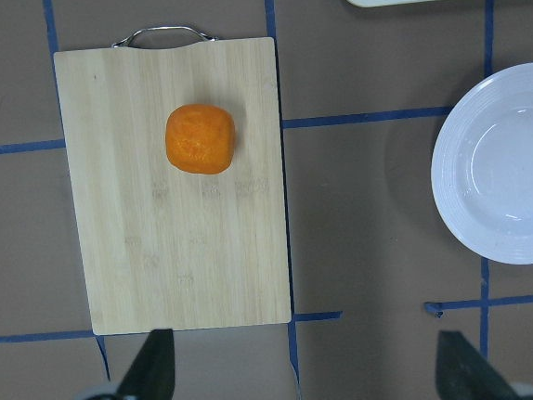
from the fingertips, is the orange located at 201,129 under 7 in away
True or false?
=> false
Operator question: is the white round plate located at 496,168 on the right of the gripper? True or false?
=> true
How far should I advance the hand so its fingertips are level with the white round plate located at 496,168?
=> 34.8 cm
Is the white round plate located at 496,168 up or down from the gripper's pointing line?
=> up
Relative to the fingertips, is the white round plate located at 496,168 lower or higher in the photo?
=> higher
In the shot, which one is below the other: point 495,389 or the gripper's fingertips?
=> point 495,389
